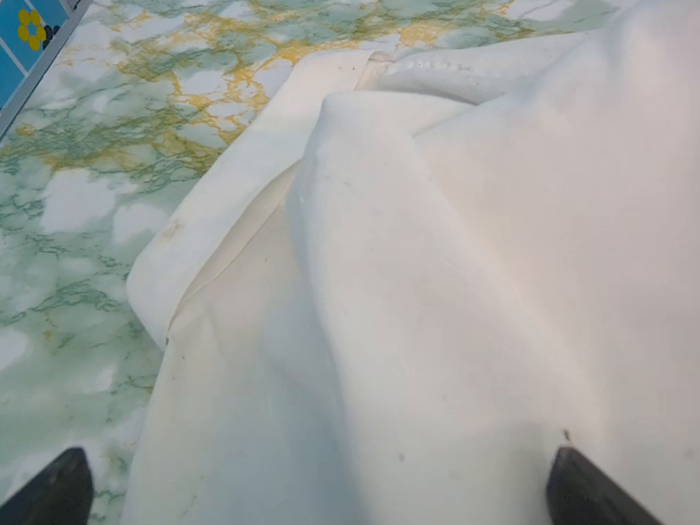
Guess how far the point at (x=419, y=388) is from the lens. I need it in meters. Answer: 0.105 meters.
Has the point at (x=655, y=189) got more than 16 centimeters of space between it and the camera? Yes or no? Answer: No.
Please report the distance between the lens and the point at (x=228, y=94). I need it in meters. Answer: 0.277 meters.
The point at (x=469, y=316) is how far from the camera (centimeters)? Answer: 10.7 centimeters.
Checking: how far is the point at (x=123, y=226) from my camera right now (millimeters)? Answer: 233 millimeters.
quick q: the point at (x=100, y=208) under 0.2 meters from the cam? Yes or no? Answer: No.
